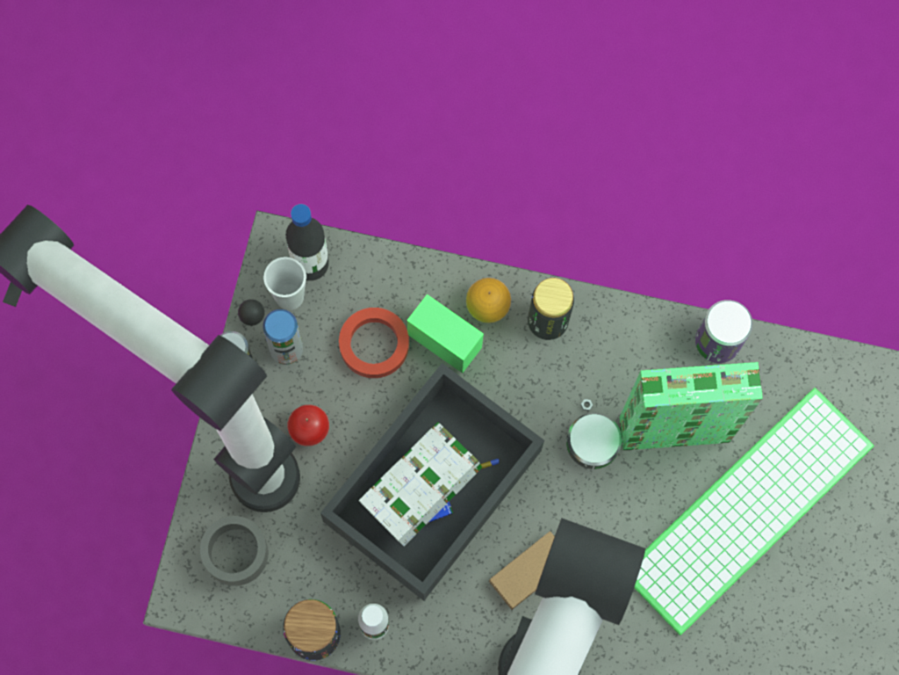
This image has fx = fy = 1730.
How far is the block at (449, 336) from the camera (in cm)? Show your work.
Real span ≈ 11.8 cm
Endpoints: (413, 311), (475, 355)
Span in pixels = sqrt((475 - 413)^2 + (355 - 311)^2) = 76 px
Depth = focal length * real span / span in pixels = 1730 * 11.8 / 76 = 268.6 cm
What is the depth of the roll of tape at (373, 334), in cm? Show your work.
Real span ≈ 11.5 cm
Endpoints: (373, 308), (373, 378)
Span in pixels = 378 - 308 = 70 px
Depth = focal length * real span / span in pixels = 1730 * 11.5 / 70 = 284.2 cm
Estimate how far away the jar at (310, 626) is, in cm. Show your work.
Real span ≈ 8.9 cm
Endpoints: (302, 601), (321, 658)
Span in pixels = sqrt((321 - 302)^2 + (658 - 601)^2) = 60 px
Depth = focal length * real span / span in pixels = 1730 * 8.9 / 60 = 256.6 cm
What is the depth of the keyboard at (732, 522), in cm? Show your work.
Real span ≈ 43.2 cm
Endpoints: (650, 604), (843, 415)
Span in pixels = sqrt((843 - 650)^2 + (604 - 415)^2) = 270 px
Depth = focal length * real span / span in pixels = 1730 * 43.2 / 270 = 276.8 cm
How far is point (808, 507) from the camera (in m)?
2.696
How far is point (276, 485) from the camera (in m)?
2.655
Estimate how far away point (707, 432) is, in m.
2.656
